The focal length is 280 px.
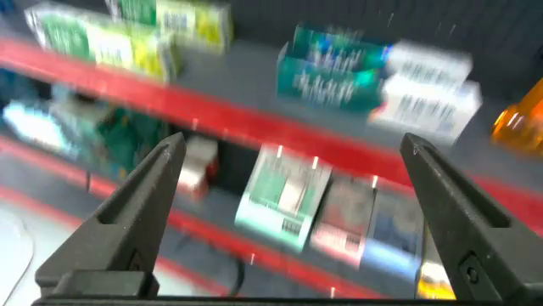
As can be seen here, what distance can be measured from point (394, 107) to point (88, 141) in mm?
717

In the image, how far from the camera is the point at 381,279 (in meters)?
0.611

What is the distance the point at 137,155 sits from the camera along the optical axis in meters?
0.794

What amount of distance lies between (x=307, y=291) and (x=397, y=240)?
0.448m

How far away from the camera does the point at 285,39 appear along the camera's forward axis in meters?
0.460

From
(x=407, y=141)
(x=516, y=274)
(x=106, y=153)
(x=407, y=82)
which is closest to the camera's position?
(x=516, y=274)

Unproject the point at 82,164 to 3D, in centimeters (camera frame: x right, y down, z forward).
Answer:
(-54.0, 2.6, 80.4)

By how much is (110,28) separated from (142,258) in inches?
14.70

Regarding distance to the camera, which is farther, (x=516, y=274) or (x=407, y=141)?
(x=407, y=141)

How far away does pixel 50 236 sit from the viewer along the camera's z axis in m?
1.140

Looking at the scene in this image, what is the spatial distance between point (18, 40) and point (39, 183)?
97.2 cm

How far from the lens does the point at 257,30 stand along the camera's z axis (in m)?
0.478

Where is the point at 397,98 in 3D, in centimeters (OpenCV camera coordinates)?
(13.9, -6.2, 29.8)

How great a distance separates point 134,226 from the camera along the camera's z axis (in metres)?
0.079

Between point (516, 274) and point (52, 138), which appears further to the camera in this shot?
point (52, 138)

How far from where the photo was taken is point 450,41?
46.7cm

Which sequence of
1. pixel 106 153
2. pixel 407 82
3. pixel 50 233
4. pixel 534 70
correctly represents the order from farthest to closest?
1. pixel 50 233
2. pixel 106 153
3. pixel 534 70
4. pixel 407 82

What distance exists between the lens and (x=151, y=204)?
0.091 metres

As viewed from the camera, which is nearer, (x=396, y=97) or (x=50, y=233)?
(x=396, y=97)

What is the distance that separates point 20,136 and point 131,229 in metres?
1.092

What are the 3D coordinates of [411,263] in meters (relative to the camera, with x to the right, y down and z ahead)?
(0.307, 0.234, 0.598)

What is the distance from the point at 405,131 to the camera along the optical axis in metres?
0.315

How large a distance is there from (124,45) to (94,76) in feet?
0.319
